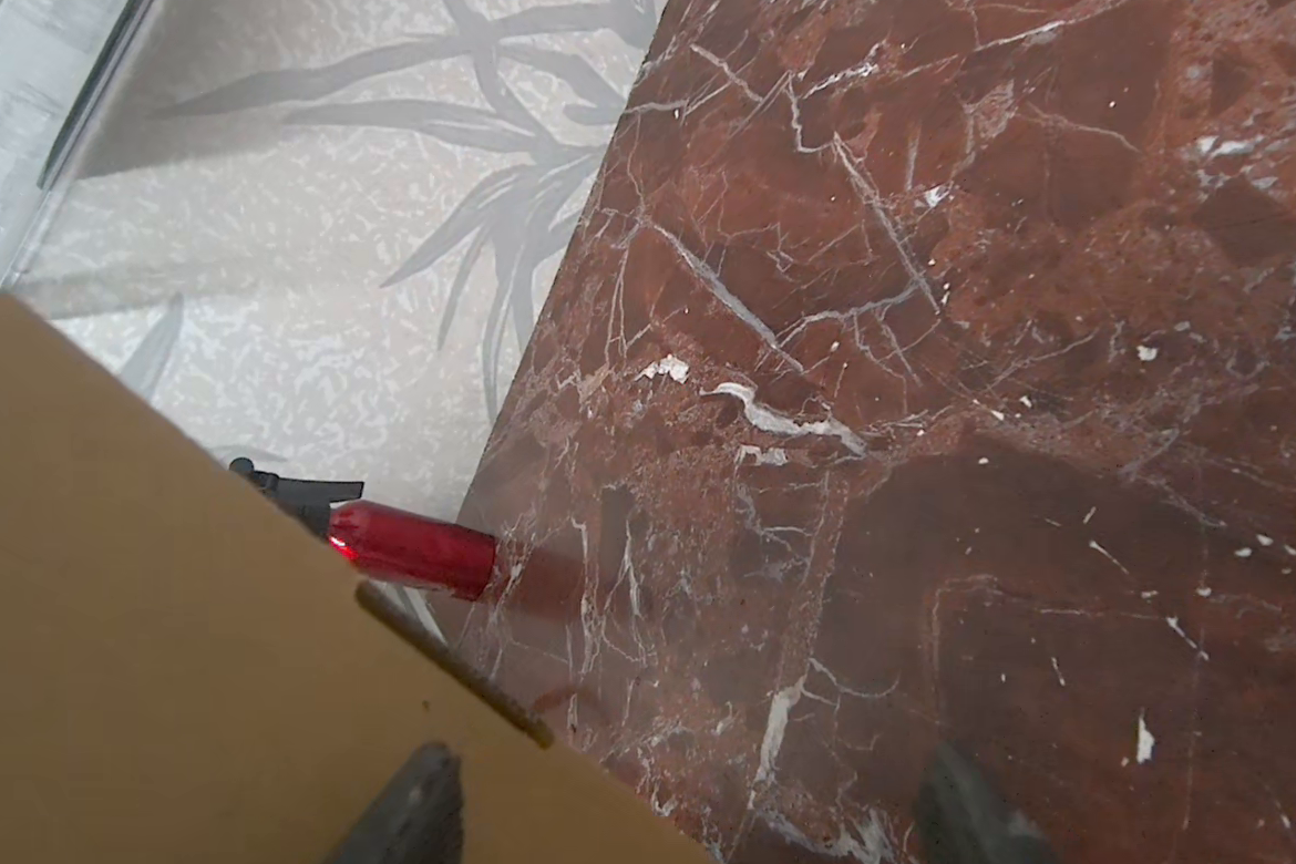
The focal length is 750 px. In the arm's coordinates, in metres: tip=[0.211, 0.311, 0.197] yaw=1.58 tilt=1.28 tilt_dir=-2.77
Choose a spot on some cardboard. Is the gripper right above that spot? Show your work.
Cardboard: pixel (30, 699)
Where the gripper would land: (1231, 858)
Gap right in the picture ≈ -0.027 m
Gap up in the picture ≈ 0.004 m
Picture right, in the arm's axes = (cos(yaw), sin(yaw)) = (cos(1.58), sin(1.58)) = (-0.009, 1.000)
Picture up, in the arm's axes = (-sin(yaw), cos(yaw)) = (-1.000, -0.009)
Move = gap right * picture right + gap up * picture up = -0.027 * (-0.009, 1.000) + 0.004 * (-1.000, -0.009) = (-0.004, -0.027) m
Goal = tip + move = (0.211, 0.311) + (-0.004, -0.027) = (0.207, 0.284) m
Length of the move = sqrt((-0.004)^2 + (-0.027)^2) = 0.027 m
Lined up (within 0.02 m)? 0.027 >= 0.02, so no
